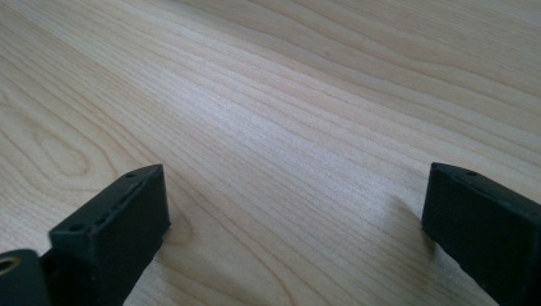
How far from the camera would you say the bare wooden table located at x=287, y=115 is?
Around 11.9 cm
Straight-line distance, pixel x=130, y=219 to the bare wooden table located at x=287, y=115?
Around 7.4 cm
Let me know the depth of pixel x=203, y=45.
Around 13.6 cm
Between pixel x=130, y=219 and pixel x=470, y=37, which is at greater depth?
Pixel x=470, y=37
